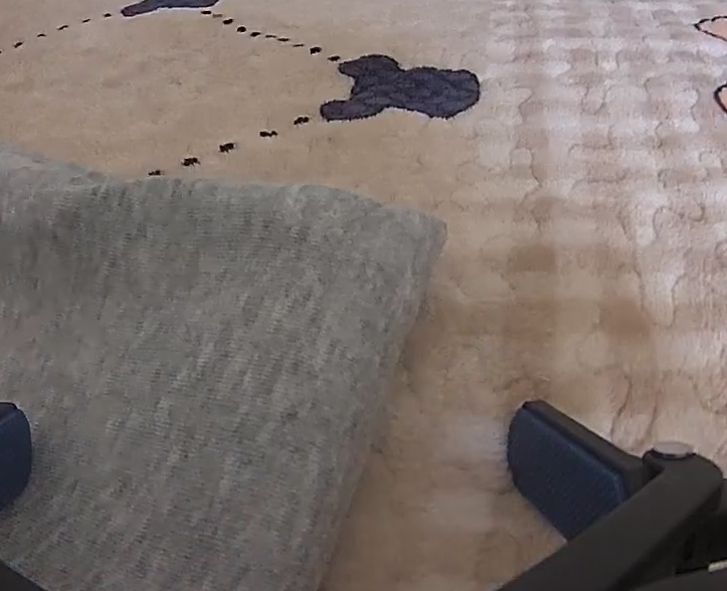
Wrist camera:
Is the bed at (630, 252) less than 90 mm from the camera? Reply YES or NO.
NO
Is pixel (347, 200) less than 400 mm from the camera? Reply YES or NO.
YES
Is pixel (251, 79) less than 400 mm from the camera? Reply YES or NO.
YES
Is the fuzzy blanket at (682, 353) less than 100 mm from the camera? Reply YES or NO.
NO
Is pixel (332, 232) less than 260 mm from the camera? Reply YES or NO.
YES
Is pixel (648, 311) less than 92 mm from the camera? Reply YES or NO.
NO
